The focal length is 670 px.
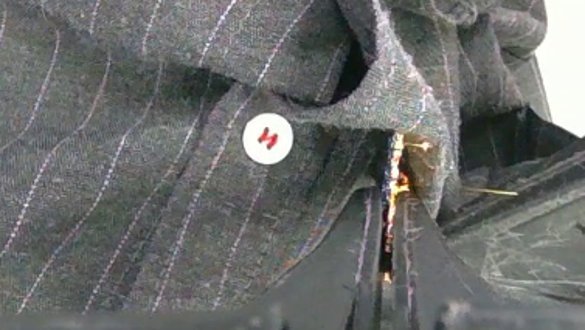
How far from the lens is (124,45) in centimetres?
16.2

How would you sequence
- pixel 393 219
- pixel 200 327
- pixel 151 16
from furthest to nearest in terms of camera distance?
pixel 151 16
pixel 393 219
pixel 200 327

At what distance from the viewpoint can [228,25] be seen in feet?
0.521

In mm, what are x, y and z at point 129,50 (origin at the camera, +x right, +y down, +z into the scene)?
(-37, -27, 163)

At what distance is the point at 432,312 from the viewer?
81 millimetres

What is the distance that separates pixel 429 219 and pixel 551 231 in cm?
3.7

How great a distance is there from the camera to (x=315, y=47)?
0.528 feet

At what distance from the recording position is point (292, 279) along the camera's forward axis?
0.321 feet

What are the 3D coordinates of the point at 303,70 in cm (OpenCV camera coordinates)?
(0.3, -2.3, 16.0)

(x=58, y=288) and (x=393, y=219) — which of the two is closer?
(x=393, y=219)

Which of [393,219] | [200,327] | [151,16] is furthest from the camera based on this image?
[151,16]

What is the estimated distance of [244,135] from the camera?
0.156 metres

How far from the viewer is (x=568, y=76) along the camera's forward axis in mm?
296

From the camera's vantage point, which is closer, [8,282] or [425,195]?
[425,195]

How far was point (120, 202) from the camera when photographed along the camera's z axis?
0.550ft

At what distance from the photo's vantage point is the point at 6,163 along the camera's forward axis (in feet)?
0.543

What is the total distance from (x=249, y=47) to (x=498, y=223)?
7.0 centimetres

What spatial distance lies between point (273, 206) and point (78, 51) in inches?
2.38

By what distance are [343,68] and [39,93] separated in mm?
73

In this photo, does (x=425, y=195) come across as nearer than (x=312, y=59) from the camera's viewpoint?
Yes

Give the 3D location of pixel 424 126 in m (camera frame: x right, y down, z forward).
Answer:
(0.028, -0.008, 0.138)

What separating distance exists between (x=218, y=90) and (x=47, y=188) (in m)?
0.045
